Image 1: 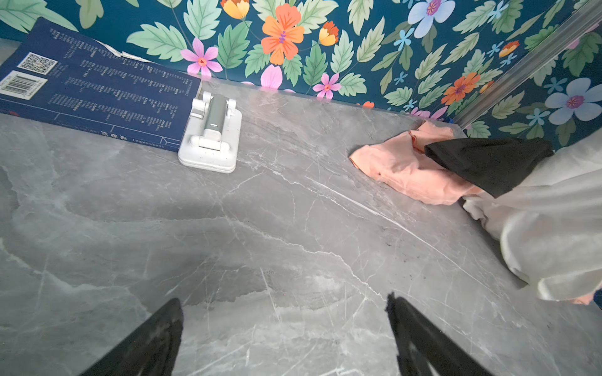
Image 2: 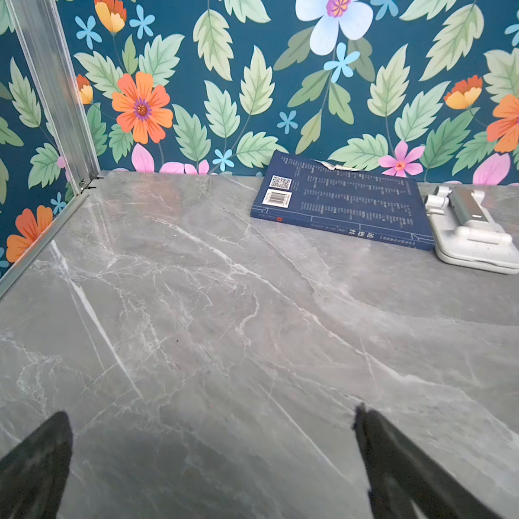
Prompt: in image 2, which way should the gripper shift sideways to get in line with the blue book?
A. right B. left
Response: A

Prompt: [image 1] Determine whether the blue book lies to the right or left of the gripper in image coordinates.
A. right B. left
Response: B

